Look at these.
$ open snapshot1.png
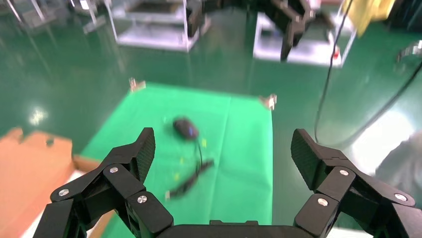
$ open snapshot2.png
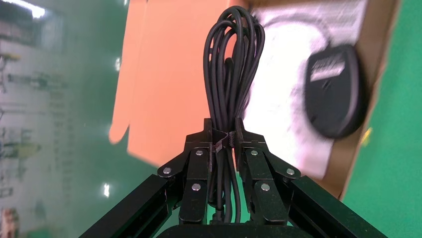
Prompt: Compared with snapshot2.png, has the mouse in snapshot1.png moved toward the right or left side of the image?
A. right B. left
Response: B.

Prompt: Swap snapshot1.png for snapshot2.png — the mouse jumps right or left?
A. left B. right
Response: B.

